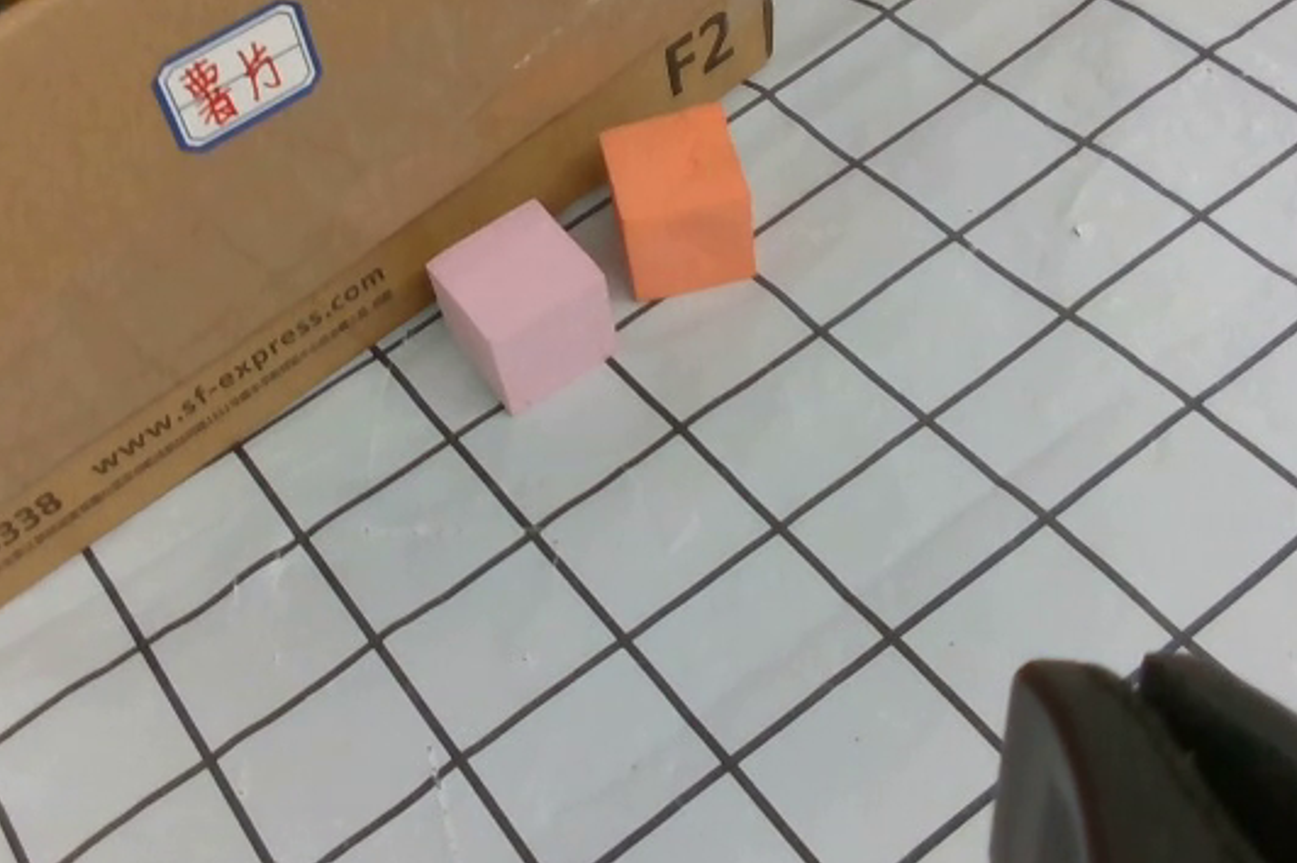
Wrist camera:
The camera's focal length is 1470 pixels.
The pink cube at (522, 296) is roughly 4.4 centimetres across.
